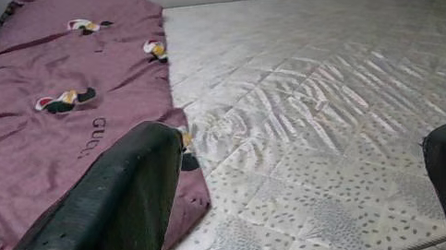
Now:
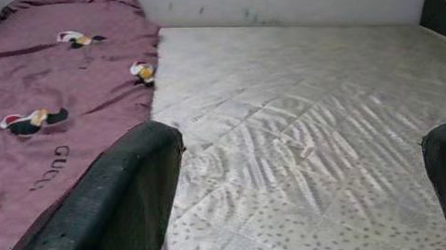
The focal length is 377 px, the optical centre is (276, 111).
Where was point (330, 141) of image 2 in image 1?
[340, 94]
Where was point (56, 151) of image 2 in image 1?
[94, 123]
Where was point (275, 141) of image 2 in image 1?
[290, 99]
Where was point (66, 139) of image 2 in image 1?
[100, 114]
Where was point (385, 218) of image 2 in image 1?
[399, 152]
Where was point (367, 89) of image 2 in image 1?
[368, 47]
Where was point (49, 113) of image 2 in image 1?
[78, 93]
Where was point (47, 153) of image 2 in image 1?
[86, 126]
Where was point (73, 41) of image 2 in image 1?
[83, 28]
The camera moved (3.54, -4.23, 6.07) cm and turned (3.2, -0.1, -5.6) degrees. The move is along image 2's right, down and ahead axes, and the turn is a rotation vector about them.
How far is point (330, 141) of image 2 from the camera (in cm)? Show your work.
In image 1: (340, 94)
Lens distortion: small
Without the rotation = (340, 94) rotated by (-3.2, 0.1, 5.6) degrees = (341, 121)
Shift in y = 121 - 141 = -20 px
Pixels from centre = 121 - 111 = 10 px
Depth = (focal length × move down - pixels from centre × move ahead) / shift = (377 × (-4.23) - 10 × 6.07) / (-20) = (-1594.71 - 60.7) / (-20) = -1655.41 / (-20) = 82.8 cm
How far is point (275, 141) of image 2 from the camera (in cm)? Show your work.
In image 1: (290, 99)
Lens distortion: small
Without the rotation = (290, 99) rotated by (-3.2, 0.1, 5.6) degrees = (291, 121)
Shift in y = 121 - 141 = -20 px
Pixels from centre = 121 - 111 = 10 px
Depth = (focal length × move down - pixels from centre × move ahead) / shift = (377 × (-4.23) - 10 × 6.07) / (-20) = (-1594.71 - 60.7) / (-20) = -1655.41 / (-20) = 82.8 cm
